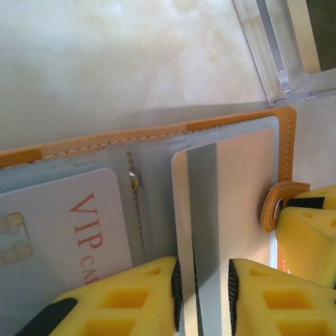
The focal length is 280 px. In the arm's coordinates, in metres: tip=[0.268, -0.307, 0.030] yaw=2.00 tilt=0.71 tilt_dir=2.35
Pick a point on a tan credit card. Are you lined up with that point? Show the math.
Tan credit card: at (247, 188)
Going straight down, the gripper lands at: (203, 268)
Error right in the image ≈ 0.023 m
Error up in the image ≈ 0.025 m
Image right, in the arm's axes = (cos(yaw), sin(yaw)) = (cos(2.00), sin(2.00)) = (-0.416, 0.909)
Image up, in the arm's axes = (-sin(yaw), cos(yaw)) = (-0.909, -0.416)
Move = error right * image right + error up * image up = 0.023 * (-0.416, 0.909) + 0.025 * (-0.909, -0.416) = (-0.032, 0.011) m
Target = tip + move = (0.268, -0.307) + (-0.032, 0.011) = (0.236, -0.296) m
Distance to move = sqrt((-0.032)^2 + 0.011^2) = 0.034 m
Lined up (within 0.02 m)? 0.034 >= 0.02, so no
